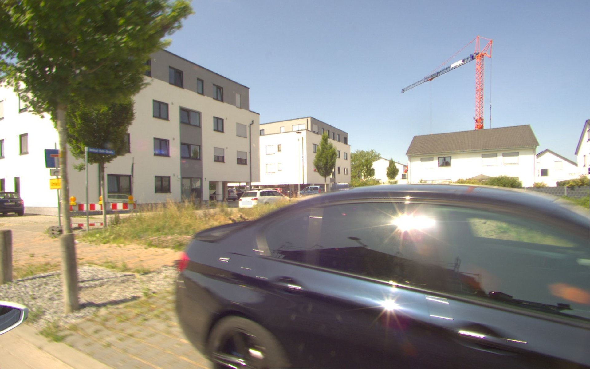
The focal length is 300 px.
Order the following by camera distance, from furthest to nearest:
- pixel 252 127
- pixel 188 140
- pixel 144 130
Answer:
1. pixel 252 127
2. pixel 188 140
3. pixel 144 130

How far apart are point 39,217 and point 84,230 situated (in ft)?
27.7

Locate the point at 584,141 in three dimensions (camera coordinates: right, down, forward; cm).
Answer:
(3757, -603, 3929)

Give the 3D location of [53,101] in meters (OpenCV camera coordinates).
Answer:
(-3.70, -1.31, 4.60)

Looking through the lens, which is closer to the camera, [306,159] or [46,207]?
[46,207]

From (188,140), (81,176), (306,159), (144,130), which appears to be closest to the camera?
(81,176)

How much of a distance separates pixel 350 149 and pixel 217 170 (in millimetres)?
38199

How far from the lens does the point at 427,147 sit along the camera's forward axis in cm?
4165

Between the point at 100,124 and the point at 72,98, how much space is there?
25.4 ft

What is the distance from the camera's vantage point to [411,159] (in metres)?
41.3

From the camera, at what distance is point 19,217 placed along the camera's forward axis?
17294 mm

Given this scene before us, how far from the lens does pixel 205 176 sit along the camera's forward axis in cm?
2780

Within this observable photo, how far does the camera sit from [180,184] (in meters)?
25.4

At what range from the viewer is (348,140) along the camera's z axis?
200ft

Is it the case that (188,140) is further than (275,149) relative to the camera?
No

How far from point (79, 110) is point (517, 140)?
44233mm

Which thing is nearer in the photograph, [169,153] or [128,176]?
[128,176]

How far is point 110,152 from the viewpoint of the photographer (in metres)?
11.1

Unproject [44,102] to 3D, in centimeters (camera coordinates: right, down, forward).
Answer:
(-387, -129, 466)

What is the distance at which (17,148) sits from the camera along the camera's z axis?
21905 mm

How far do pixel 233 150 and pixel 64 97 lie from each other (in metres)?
27.0

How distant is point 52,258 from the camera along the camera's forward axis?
21.8 feet

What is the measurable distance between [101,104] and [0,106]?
2775 cm
